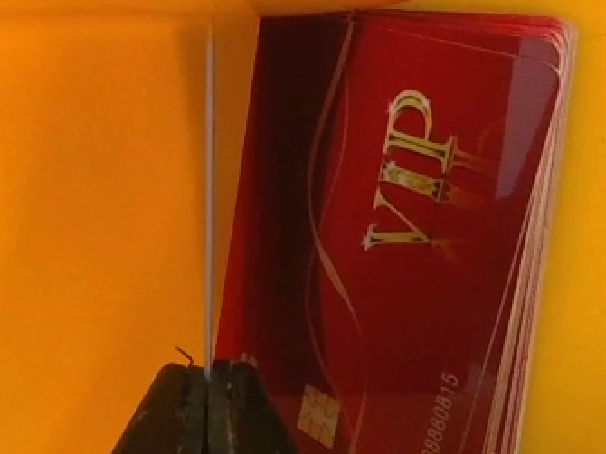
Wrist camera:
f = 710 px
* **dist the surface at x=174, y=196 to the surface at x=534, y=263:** 0.071 metres
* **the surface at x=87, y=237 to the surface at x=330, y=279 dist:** 0.046 metres
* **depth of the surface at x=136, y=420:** 0.076 metres
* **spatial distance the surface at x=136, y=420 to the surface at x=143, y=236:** 0.072 metres
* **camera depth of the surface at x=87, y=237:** 0.133 metres
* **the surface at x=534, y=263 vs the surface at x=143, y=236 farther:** The surface at x=143, y=236
